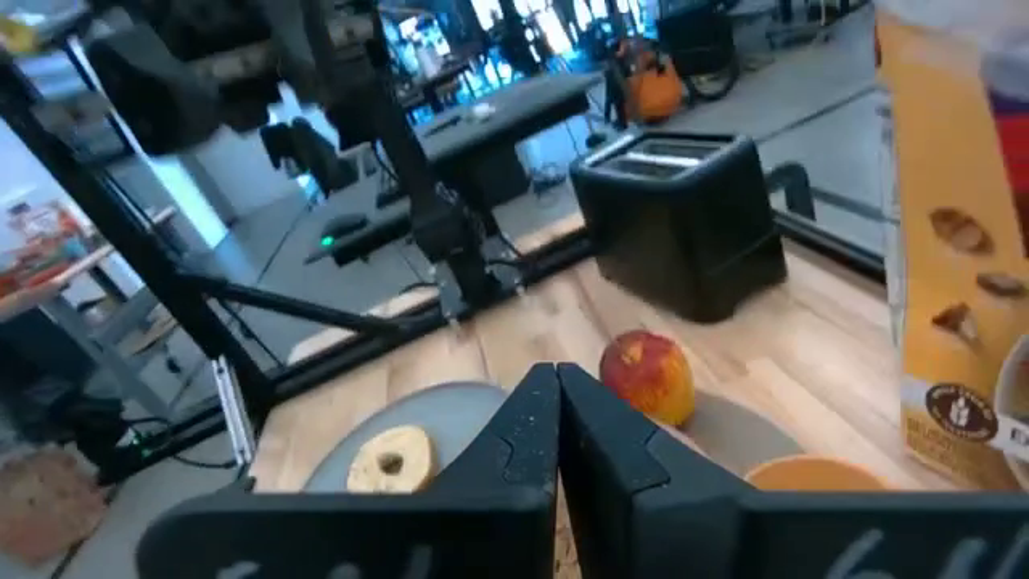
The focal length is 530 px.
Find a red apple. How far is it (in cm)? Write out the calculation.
Location: (647, 373)
Endpoints: (608, 346), (694, 399)
Apparent size = sqrt((694 - 608)^2 + (399 - 346)^2) = 101 px
Physical size ≈ 8.0 cm
Distance from the camera = focal length * physical size / apparent size = 530 * 8.0 / 101 = 42.0 cm
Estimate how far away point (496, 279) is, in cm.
77.0
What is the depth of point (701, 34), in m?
4.165
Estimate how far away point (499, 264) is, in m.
0.798
